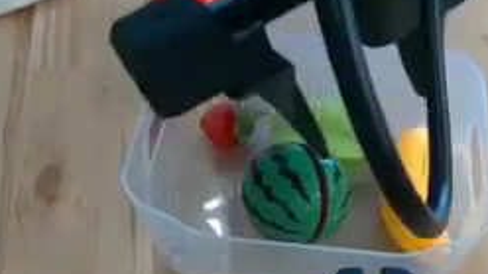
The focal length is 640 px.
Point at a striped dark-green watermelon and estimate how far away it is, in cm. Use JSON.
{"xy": [296, 186], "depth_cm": 38.3}
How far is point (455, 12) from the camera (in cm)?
57.0
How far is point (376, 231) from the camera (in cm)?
41.6
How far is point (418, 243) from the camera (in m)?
0.396
